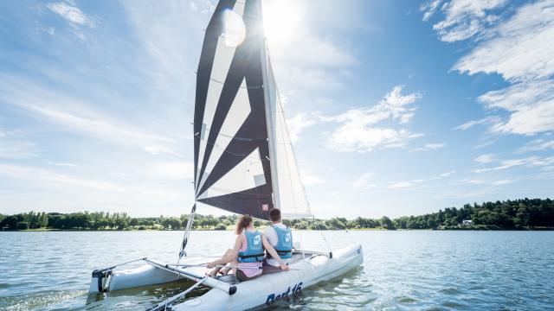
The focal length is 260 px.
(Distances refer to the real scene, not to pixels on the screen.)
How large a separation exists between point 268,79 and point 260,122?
145cm

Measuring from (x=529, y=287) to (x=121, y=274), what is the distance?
533 inches

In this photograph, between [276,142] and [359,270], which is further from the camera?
[359,270]

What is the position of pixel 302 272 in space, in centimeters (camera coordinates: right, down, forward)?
(70, 322, 715)

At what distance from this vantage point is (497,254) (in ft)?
65.4

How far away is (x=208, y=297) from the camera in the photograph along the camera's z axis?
4.82m

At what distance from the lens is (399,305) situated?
7.09 metres

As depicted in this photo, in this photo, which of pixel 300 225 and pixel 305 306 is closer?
pixel 305 306

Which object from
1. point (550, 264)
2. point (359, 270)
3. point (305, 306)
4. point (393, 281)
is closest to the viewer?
point (305, 306)

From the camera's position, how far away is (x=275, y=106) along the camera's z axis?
959cm

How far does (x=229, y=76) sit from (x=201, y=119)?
173cm

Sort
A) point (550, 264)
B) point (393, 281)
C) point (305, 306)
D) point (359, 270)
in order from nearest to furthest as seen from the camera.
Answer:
point (305, 306) → point (393, 281) → point (359, 270) → point (550, 264)

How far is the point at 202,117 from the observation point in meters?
8.78

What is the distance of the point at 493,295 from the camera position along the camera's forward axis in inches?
325

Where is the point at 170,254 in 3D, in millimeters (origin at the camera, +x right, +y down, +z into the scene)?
(-8175, 7641, 20078)

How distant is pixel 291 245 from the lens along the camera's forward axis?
6.98 meters

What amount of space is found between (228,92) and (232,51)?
1344 millimetres

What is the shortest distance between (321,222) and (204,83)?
22.1 ft

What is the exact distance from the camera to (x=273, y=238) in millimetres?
6652

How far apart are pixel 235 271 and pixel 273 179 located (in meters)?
3.06

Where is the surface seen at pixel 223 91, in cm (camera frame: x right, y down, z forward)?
(-176, -214, 862)

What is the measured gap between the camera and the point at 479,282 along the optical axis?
1000 centimetres
